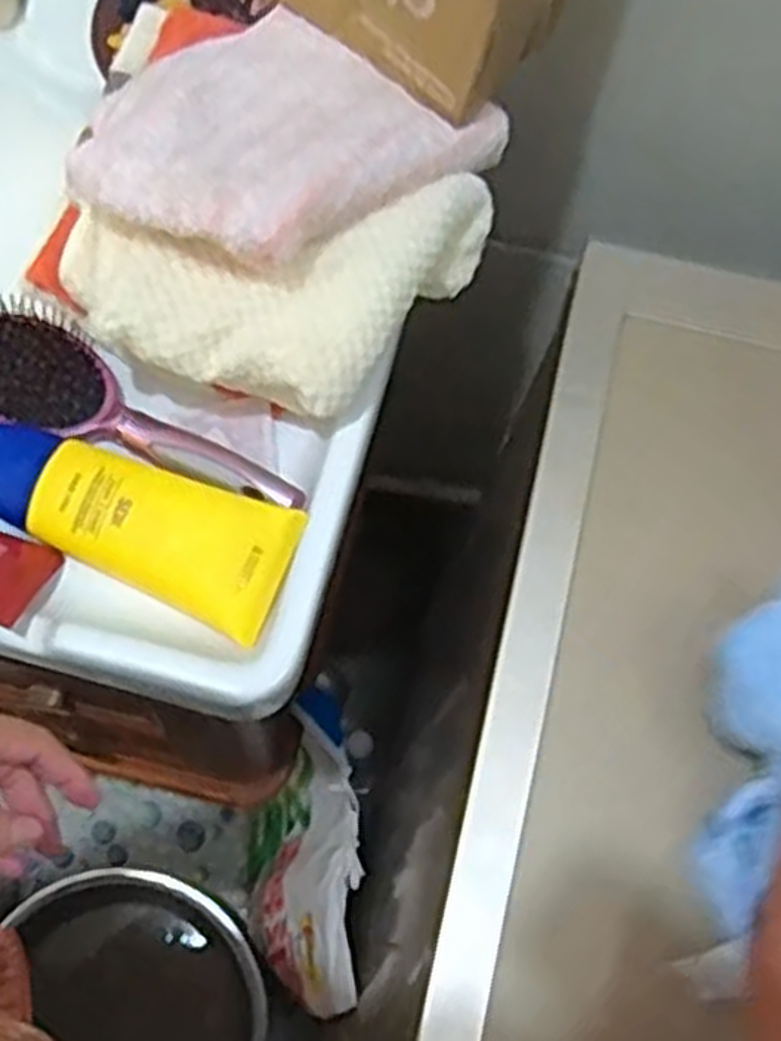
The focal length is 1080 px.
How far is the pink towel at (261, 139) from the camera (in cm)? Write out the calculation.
Edge pixels: (68, 190), (507, 119)
Real span ≈ 22.4 cm
Span in the image = √((507 − 68)² + (190 − 119)²) = 445 px
Depth = focal length × real span ÷ span in the image = 1080 × 22.4 ÷ 445 = 54.4 cm
